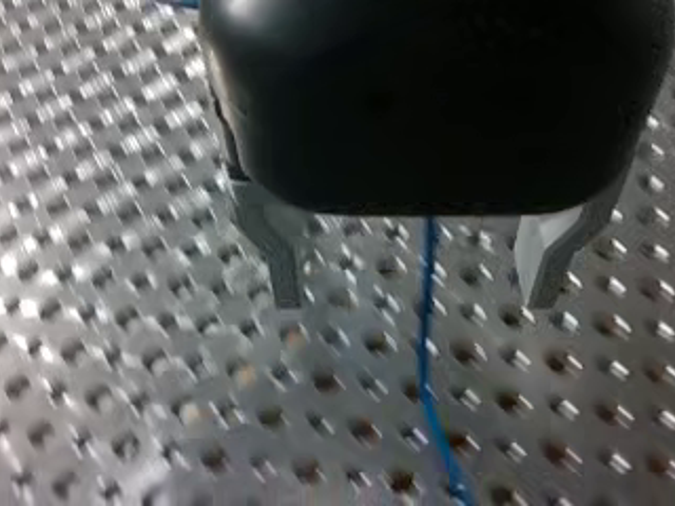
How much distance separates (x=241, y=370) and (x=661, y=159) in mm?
163

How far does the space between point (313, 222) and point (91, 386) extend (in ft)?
0.299

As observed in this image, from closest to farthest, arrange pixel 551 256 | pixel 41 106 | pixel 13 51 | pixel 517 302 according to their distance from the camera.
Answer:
pixel 551 256 → pixel 517 302 → pixel 41 106 → pixel 13 51

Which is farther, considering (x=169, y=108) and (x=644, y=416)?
(x=169, y=108)

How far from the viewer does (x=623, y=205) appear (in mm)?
218

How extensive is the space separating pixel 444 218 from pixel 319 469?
95 millimetres

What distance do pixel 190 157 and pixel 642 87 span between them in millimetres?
201

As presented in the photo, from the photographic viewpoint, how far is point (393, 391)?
0.195 m

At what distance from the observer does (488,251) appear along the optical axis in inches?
8.49

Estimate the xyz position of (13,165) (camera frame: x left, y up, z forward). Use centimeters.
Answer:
(12.8, 3.5, 26.2)

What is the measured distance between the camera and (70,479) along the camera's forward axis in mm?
194

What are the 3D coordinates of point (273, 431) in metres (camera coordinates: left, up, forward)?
(0.019, -0.054, 0.194)

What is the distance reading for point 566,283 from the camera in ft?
0.677

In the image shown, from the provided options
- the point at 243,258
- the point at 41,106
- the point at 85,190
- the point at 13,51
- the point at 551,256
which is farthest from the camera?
the point at 13,51

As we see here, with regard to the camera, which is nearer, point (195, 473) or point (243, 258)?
point (195, 473)

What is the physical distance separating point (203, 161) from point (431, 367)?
0.395 feet

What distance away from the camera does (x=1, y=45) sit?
0.985ft

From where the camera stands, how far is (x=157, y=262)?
0.230 metres

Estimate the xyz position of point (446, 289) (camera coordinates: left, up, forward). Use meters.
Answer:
(-0.036, -0.012, 0.211)

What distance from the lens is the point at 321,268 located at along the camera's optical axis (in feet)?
0.723

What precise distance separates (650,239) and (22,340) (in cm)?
21.4

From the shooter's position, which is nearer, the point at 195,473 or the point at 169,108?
the point at 195,473

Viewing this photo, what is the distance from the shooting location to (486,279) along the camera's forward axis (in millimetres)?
211
